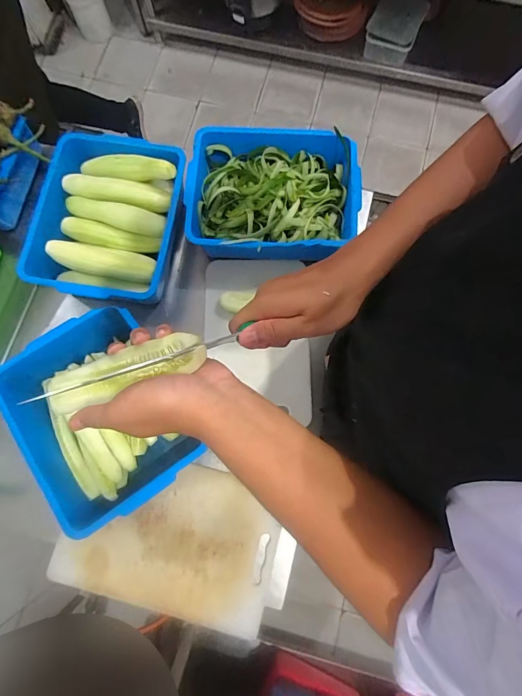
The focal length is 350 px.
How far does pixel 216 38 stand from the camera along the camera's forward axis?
5.815 feet

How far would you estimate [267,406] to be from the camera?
1.001 ft

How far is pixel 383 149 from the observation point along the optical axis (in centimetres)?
180.0

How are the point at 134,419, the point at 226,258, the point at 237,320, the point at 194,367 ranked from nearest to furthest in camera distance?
the point at 134,419, the point at 194,367, the point at 237,320, the point at 226,258

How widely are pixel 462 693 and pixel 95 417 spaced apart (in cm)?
31.8

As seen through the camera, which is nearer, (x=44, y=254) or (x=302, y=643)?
(x=44, y=254)

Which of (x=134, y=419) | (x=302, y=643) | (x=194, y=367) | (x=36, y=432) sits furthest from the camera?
(x=302, y=643)

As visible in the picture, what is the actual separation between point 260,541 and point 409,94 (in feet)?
7.073

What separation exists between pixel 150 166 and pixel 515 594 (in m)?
0.704

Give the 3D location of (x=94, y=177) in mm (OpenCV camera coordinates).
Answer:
(-300, -306, 625)

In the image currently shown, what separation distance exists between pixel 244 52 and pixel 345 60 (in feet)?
1.698

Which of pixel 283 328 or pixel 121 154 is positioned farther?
pixel 121 154

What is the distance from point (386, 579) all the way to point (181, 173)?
653 mm

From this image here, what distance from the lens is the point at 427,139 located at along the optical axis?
176.5 centimetres

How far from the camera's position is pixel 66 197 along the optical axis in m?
0.628

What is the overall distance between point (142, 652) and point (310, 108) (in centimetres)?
243.7

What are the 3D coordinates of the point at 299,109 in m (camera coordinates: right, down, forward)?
(0.210, -1.282, 1.870)

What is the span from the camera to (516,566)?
6.62 inches

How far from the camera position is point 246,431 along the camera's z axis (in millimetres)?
280

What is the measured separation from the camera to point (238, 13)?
5.430ft

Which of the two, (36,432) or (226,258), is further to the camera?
(226,258)

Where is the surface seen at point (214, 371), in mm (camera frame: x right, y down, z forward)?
(-41, 21, 308)

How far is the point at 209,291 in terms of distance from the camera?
2.195 feet
